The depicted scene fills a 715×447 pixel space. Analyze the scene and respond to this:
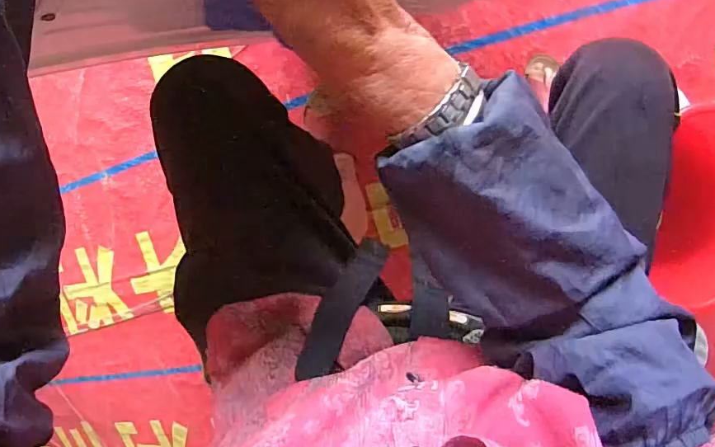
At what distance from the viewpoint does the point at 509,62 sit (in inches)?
34.57

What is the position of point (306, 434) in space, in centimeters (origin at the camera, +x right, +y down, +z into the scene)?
(-2.1, 10.2, 23.2)

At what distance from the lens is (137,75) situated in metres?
0.944

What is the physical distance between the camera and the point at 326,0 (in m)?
0.216

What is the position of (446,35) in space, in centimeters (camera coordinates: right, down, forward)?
(17.7, -34.0, 89.0)

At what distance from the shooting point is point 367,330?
14.62 inches

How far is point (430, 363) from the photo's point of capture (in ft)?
0.952

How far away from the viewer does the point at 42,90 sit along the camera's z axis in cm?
102.0

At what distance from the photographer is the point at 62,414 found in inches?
48.64

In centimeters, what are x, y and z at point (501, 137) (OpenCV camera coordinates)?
(6.5, -3.7, 21.8)

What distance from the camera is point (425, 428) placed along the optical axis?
0.222 meters

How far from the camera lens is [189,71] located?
19.93 inches
